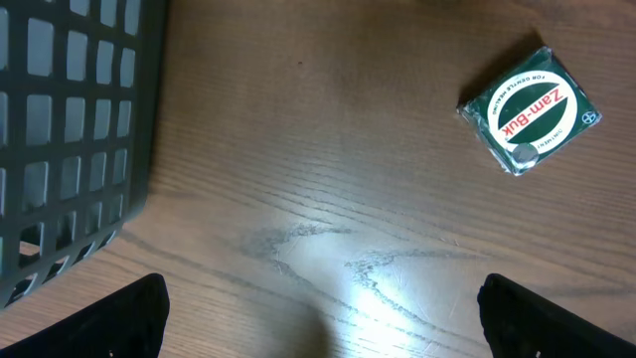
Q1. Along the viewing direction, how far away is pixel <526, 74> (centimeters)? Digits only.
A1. 21.1

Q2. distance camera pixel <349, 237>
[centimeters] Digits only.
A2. 27.7

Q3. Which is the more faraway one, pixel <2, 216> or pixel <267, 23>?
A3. pixel <267, 23>

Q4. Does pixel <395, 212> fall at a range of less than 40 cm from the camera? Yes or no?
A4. yes

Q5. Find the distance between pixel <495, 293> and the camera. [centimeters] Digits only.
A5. 8.7

